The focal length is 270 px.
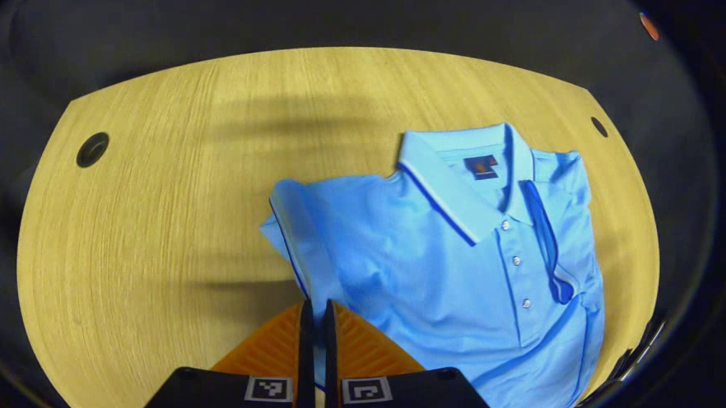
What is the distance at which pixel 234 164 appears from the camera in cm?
21.7

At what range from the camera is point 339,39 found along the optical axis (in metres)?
0.28

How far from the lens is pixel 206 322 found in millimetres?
158

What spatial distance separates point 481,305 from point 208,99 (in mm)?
369

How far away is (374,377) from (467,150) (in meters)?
0.25

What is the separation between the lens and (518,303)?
0.20m

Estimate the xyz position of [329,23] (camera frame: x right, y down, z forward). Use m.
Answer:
(-0.029, -0.250, 0.249)

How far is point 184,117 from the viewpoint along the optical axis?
0.23 m

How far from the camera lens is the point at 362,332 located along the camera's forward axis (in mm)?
108

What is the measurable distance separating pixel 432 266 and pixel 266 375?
0.521 feet

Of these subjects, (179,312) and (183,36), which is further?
(183,36)

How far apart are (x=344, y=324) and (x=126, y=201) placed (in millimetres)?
241

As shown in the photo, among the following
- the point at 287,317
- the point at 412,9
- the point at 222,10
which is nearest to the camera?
the point at 287,317

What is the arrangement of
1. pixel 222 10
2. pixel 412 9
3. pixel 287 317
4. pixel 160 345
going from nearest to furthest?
1. pixel 287 317
2. pixel 160 345
3. pixel 222 10
4. pixel 412 9

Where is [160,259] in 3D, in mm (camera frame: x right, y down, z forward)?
(-168, 57, 170)

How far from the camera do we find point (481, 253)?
0.706 ft

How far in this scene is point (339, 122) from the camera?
0.25 meters

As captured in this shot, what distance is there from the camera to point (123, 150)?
200 mm

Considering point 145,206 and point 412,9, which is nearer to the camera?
point 145,206

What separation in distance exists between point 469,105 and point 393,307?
280 millimetres

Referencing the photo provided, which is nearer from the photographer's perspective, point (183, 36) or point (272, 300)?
point (272, 300)

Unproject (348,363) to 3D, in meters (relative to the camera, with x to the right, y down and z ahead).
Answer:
(-0.002, 0.069, 0.083)

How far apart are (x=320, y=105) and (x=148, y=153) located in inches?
7.79
